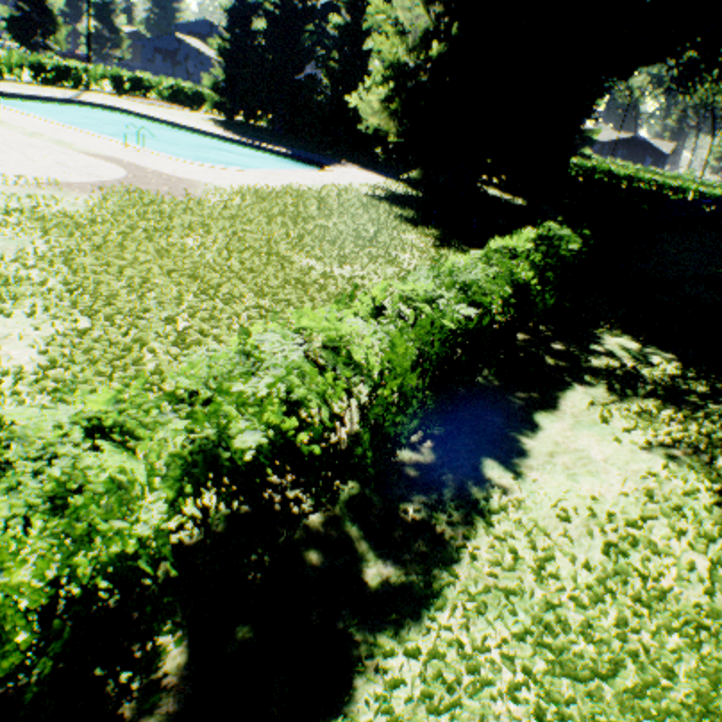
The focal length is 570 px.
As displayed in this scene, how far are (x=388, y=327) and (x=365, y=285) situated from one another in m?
6.80

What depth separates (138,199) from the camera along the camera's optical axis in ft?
51.6

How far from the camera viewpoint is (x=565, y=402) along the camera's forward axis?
8.66m

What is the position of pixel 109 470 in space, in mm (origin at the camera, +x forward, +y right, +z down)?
(3271, -1353, 582)

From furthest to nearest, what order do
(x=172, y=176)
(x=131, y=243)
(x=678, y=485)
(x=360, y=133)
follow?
(x=360, y=133), (x=172, y=176), (x=131, y=243), (x=678, y=485)

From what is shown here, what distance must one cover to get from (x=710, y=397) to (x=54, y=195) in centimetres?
1537

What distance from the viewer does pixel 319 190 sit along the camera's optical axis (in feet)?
74.2

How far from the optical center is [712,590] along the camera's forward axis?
16.3 ft

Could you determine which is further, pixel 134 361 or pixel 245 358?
pixel 134 361

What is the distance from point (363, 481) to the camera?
20.5 ft

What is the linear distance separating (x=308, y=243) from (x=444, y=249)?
4515mm

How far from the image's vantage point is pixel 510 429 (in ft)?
25.1

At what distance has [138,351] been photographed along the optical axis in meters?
8.07

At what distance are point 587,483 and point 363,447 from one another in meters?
2.85

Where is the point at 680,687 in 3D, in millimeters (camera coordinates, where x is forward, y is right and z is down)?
(4135, 2295, 2320)

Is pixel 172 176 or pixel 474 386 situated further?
pixel 172 176

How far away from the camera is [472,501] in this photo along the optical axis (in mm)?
5995

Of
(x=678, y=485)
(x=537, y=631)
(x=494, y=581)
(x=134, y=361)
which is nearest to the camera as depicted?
(x=537, y=631)

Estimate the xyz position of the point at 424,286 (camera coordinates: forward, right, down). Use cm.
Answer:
(729, 83, -98)

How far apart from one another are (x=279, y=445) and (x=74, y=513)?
1883 mm

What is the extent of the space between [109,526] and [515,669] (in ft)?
9.65

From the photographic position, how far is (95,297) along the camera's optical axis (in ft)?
31.1

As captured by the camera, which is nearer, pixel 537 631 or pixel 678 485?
pixel 537 631
